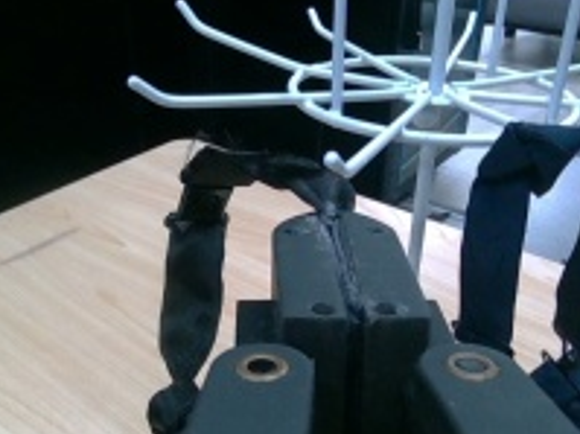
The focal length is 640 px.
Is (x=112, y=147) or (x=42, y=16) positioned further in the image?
(x=112, y=147)

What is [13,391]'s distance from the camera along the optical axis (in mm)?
370

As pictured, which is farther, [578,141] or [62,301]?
[62,301]

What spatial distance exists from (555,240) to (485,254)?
170.0 centimetres

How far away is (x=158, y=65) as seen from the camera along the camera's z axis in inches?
53.88

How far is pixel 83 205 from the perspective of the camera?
1.861 feet

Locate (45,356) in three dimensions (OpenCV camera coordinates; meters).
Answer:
(-0.156, 0.089, 0.397)

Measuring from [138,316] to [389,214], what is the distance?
0.240 m

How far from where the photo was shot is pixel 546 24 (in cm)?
284.6

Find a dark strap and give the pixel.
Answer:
[193,281]

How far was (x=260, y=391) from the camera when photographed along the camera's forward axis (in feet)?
0.219

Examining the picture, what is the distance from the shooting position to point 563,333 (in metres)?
0.216

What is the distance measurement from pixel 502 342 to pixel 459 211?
1.728m

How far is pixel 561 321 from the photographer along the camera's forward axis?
0.712 feet

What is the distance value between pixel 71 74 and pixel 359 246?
47.10 inches

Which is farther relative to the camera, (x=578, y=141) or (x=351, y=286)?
(x=578, y=141)

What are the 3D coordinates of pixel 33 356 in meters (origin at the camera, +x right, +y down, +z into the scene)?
(-0.162, 0.089, 0.395)

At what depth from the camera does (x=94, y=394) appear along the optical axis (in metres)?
0.368
